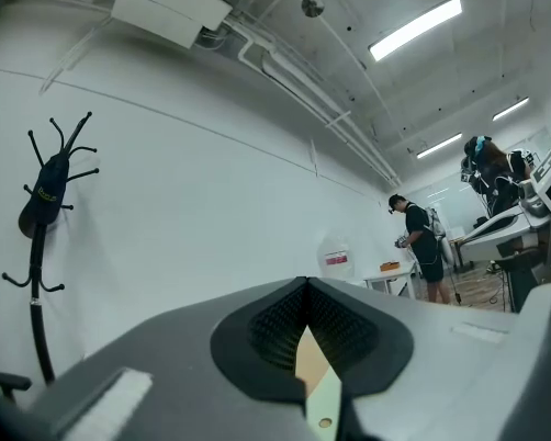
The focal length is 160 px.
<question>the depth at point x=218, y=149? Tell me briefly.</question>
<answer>The depth is 1.13 m.</answer>
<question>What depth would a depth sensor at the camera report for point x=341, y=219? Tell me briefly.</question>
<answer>It's roughly 1.93 m from the lens.</answer>
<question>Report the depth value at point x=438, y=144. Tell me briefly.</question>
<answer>Depth: 2.23 m.</answer>
